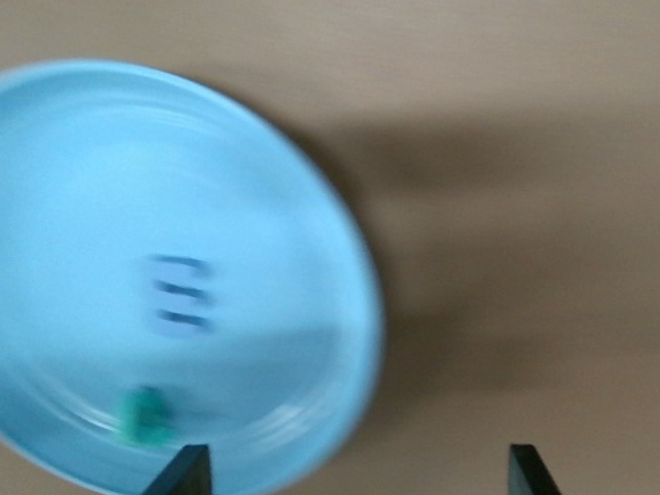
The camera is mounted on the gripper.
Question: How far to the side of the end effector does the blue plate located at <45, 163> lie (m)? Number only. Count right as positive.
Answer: -0.128

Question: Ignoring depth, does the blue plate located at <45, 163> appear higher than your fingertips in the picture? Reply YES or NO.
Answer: YES

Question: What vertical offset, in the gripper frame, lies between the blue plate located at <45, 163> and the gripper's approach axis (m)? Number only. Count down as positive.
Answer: -0.097

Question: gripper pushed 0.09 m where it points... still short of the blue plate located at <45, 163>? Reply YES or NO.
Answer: NO

